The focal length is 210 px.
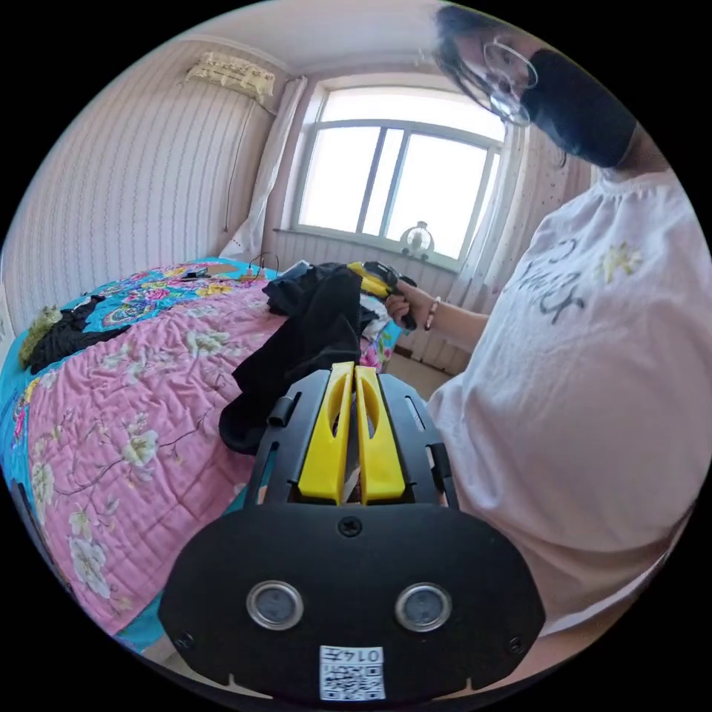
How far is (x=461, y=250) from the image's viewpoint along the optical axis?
172.5cm

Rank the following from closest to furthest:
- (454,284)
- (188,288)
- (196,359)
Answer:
(196,359) → (188,288) → (454,284)

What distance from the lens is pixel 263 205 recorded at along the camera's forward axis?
185.0 cm

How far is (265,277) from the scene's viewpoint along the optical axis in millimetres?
1463

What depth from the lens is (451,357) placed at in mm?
2047

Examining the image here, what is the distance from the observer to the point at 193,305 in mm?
871

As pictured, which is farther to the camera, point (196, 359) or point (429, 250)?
point (429, 250)

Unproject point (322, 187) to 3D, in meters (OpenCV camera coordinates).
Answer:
(-0.433, -2.068, 1.919)

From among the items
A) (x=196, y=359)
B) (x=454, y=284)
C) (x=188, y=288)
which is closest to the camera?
(x=196, y=359)

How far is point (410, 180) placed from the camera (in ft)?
5.11

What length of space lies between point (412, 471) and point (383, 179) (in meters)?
2.51

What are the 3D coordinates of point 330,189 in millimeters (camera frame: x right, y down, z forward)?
(-340, -2007, 1910)

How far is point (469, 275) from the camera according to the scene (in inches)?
61.63

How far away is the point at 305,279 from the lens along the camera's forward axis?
91.8 centimetres

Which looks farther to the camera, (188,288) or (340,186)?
(340,186)

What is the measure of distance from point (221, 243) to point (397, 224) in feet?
6.76

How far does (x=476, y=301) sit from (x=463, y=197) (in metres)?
1.04

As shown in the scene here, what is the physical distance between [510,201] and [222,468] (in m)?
2.17

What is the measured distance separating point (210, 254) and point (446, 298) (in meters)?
2.65

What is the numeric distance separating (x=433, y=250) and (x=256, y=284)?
1.58 m

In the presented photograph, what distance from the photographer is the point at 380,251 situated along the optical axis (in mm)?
1891

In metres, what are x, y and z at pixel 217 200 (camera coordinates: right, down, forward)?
(-1.591, -1.815, 1.568)
